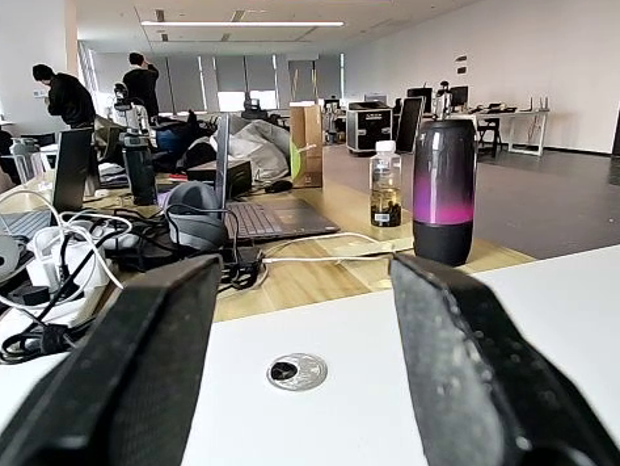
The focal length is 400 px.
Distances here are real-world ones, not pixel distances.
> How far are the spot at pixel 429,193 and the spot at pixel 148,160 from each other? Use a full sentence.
The Euclidean distance from the spot at pixel 429,193 to the spot at pixel 148,160 measures 89.7 cm.
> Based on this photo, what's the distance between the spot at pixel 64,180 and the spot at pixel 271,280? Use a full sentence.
Going straight from the spot at pixel 64,180 to the spot at pixel 271,280 covers 60.3 cm.
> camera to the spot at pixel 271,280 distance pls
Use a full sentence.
The spot at pixel 271,280 appears at a camera distance of 60.6 cm.
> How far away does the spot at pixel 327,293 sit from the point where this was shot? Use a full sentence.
The spot at pixel 327,293 lies at roughly 55.3 cm from the camera.
